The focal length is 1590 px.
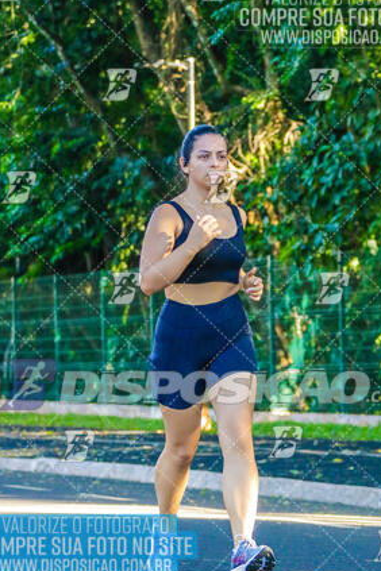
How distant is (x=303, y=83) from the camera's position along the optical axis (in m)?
26.4

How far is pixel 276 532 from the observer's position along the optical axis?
10.4 m

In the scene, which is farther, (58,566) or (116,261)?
(116,261)

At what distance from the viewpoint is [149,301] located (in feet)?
94.1

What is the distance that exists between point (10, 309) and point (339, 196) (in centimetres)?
1118

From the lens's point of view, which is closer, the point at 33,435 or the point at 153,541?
the point at 153,541

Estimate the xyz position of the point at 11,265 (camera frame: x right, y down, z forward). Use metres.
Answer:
(-4.40, -0.50, 39.12)

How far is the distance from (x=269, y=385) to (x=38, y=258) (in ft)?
39.3

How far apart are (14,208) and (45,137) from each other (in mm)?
1881

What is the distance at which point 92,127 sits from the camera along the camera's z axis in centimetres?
3167

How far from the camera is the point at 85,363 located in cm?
3072

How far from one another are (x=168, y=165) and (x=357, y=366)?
8188mm

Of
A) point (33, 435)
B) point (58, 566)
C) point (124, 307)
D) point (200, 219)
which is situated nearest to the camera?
point (200, 219)

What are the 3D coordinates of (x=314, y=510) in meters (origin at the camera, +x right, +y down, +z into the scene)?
(0.96, 1.75, 12.25)

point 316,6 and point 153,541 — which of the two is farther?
point 316,6

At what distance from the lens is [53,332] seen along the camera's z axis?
31.5 metres

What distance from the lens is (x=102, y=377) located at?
30.3 m

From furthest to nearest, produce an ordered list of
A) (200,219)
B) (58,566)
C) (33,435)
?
(33,435)
(58,566)
(200,219)

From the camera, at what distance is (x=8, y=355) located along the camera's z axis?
33640 millimetres

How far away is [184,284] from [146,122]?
80.6ft

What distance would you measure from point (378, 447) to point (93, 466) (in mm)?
3802

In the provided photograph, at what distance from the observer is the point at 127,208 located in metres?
32.0

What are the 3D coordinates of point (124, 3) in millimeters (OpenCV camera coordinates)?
(-1259, -5427, 30608)
